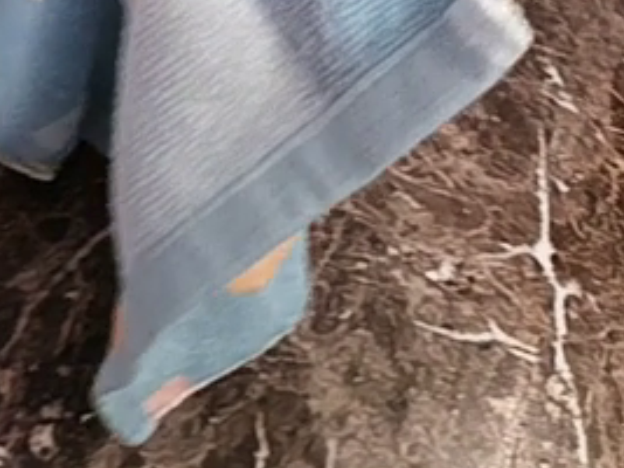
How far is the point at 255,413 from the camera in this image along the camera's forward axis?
14.10 inches

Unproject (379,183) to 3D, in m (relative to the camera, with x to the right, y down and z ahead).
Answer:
(0.038, -0.028, 0.452)

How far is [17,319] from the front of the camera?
35.6 centimetres

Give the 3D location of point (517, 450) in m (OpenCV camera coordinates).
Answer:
(0.103, 0.104, 0.378)

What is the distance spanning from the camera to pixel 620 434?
0.398m

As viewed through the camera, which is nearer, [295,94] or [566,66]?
[295,94]

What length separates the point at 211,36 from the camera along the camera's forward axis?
13.6cm

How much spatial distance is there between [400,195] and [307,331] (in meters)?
0.107

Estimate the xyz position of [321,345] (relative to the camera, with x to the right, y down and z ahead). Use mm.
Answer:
(5, 53, 386)

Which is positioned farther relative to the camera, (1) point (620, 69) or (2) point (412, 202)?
(1) point (620, 69)

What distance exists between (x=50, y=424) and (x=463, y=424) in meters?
0.196

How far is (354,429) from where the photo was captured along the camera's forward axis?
0.365 metres

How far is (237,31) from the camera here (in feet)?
0.446

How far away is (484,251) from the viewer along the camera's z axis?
1.452 ft

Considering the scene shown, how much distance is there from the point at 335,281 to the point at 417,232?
2.38 inches

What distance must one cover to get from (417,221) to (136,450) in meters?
0.200

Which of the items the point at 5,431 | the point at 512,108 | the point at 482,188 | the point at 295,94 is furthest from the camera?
the point at 512,108

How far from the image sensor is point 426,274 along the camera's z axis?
0.424 metres

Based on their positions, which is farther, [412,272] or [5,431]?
[412,272]

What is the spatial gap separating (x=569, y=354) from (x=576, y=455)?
5.7 centimetres

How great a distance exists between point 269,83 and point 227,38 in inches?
0.42

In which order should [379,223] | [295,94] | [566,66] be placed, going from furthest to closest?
1. [566,66]
2. [379,223]
3. [295,94]

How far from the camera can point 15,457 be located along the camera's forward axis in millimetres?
320
